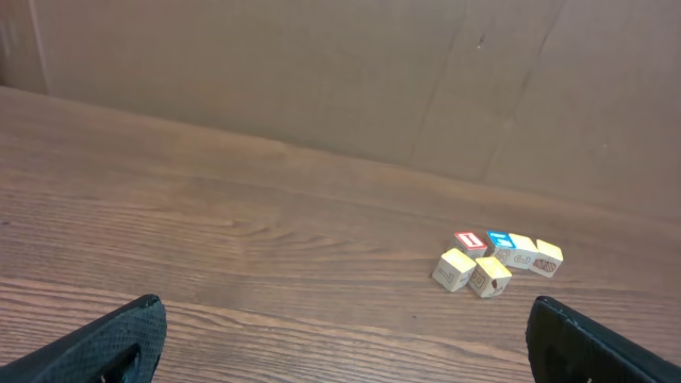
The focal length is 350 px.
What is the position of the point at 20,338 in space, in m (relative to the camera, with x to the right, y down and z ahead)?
(-0.220, 0.100, 0.235)

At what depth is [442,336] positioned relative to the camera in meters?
0.31

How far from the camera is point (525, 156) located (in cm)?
63.6

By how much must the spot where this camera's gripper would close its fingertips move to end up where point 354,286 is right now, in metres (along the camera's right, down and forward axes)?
(0.014, 0.060, 0.249)

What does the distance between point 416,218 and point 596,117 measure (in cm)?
39.8

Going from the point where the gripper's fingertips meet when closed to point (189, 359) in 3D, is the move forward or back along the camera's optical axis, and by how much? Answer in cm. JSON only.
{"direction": "forward", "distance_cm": 15.2}

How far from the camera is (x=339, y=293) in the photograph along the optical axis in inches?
13.12

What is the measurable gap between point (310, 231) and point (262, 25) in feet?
1.09

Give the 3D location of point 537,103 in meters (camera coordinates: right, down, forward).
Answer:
(0.334, -0.151, 0.585)

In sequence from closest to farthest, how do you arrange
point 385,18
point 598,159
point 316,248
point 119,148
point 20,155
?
1. point 316,248
2. point 20,155
3. point 119,148
4. point 385,18
5. point 598,159

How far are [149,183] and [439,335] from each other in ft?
1.22

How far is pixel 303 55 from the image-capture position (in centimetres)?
54.5

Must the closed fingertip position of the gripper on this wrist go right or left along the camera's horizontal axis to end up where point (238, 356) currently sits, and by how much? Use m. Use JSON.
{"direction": "left", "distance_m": 0.076}

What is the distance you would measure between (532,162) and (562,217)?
4.60 inches

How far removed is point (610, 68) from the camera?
1.823 feet

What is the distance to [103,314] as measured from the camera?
26.3cm

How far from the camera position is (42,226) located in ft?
1.07

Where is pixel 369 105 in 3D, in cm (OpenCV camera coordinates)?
(4.7, -14.7, 58.6)

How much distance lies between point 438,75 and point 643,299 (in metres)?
0.41

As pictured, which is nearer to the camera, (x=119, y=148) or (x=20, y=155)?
(x=20, y=155)

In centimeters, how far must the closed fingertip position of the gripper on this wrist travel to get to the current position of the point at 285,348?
20.2

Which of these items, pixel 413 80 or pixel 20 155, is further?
pixel 413 80

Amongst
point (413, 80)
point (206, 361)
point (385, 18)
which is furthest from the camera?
point (413, 80)

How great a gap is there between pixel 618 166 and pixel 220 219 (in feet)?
2.35

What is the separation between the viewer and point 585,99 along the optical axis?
0.58 m

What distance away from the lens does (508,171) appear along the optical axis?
0.65 metres
